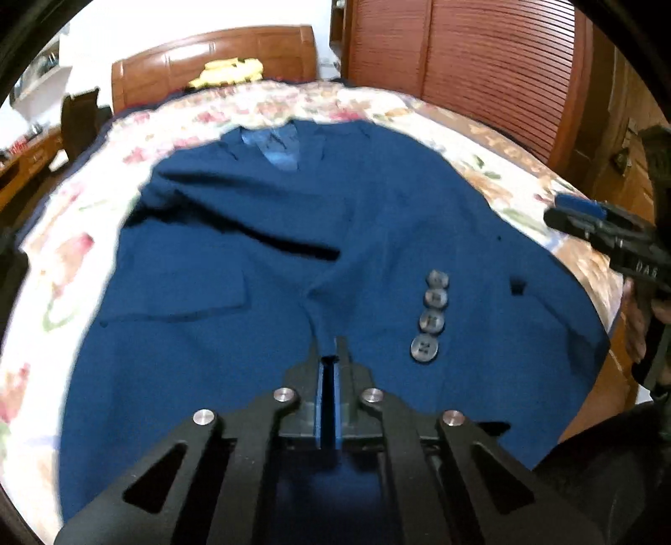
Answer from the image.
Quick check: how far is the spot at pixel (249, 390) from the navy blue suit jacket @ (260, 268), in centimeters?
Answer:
Roughly 9.2 cm
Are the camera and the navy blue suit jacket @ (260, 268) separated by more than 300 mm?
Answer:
Nope
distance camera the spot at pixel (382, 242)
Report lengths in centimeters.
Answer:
Roughly 17.8 cm
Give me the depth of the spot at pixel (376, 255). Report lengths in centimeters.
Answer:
Roughly 17.1 cm
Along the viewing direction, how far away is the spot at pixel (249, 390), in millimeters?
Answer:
Roughly 123 mm
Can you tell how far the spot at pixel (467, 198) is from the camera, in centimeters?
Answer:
Roughly 26.4 cm
